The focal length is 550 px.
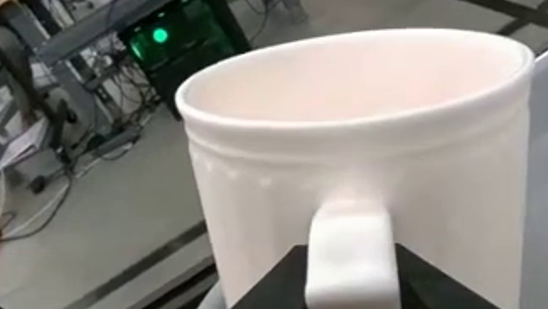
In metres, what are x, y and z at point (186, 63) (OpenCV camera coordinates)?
(-0.397, -0.413, 2.534)

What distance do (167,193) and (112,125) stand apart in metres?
0.851

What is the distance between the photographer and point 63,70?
2736mm

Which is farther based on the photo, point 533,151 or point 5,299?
point 5,299

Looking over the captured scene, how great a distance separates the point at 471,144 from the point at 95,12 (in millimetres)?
2634

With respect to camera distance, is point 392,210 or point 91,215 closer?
point 392,210

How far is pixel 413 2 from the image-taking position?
2397mm

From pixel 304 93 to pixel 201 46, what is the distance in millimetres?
2419

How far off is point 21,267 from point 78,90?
947 millimetres

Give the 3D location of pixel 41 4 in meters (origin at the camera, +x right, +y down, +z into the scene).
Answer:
(-1.081, -0.697, 2.616)

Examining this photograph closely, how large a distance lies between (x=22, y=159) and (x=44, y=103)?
0.382 metres

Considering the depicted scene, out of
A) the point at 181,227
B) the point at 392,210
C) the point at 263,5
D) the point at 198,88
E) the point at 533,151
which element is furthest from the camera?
the point at 263,5

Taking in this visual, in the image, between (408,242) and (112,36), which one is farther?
(112,36)

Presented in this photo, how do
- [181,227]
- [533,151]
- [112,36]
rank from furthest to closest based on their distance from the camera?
[112,36], [181,227], [533,151]

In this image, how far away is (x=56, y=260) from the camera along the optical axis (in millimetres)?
2171

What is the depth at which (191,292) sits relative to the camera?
0.229 m

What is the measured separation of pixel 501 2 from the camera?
2.045 meters

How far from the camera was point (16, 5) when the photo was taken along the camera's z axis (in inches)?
102.38

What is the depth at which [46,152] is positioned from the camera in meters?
2.923

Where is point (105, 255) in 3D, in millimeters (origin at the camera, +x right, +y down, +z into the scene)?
(-620, 375, 2036)

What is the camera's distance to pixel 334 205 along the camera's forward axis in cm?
10.3

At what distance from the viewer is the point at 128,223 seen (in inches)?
83.93

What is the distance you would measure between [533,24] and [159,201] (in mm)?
1509
